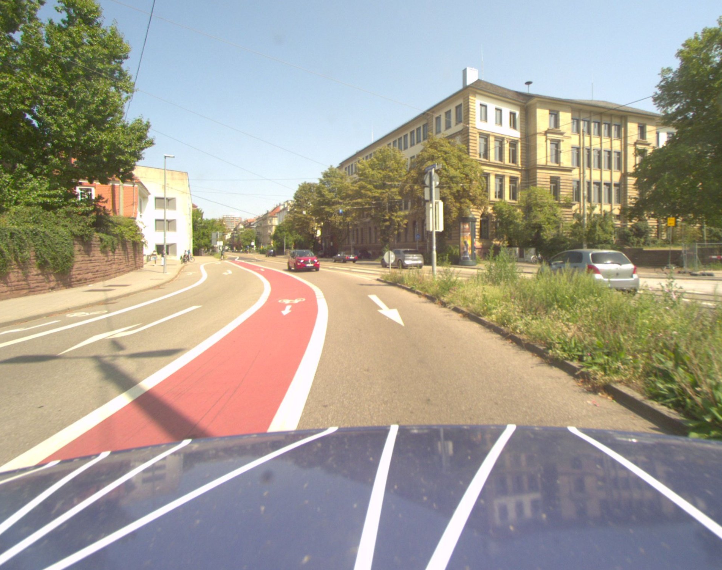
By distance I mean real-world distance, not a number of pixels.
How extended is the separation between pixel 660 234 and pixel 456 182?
3920cm

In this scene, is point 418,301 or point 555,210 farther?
point 555,210

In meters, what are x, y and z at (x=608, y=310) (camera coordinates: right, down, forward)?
(3.93, 0.41, 5.14)

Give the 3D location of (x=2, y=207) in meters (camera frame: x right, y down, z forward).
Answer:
(-17.10, -3.85, 18.33)

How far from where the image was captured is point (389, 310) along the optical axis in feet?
31.1

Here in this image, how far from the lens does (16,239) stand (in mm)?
13013

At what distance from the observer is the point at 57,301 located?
13.6m

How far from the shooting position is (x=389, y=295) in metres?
12.8

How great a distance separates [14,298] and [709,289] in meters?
25.7

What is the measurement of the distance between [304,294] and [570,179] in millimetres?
40015

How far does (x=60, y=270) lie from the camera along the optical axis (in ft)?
49.5

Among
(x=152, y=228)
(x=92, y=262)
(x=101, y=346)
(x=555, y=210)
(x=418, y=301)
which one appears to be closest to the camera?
(x=101, y=346)

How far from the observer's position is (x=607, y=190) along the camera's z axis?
136 feet

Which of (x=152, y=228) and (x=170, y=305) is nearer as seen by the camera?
(x=170, y=305)

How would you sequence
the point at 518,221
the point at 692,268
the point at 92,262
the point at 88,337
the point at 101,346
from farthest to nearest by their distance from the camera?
1. the point at 518,221
2. the point at 692,268
3. the point at 92,262
4. the point at 88,337
5. the point at 101,346

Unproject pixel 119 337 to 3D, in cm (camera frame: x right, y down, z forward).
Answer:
(-502, 107, 801)

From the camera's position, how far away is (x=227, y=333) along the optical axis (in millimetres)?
7832

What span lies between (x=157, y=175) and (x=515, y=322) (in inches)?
2354

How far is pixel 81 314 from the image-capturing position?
466 inches

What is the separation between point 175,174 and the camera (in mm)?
54676

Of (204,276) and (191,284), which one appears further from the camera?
(204,276)

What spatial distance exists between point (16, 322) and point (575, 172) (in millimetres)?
49265

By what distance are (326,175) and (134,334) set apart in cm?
5329
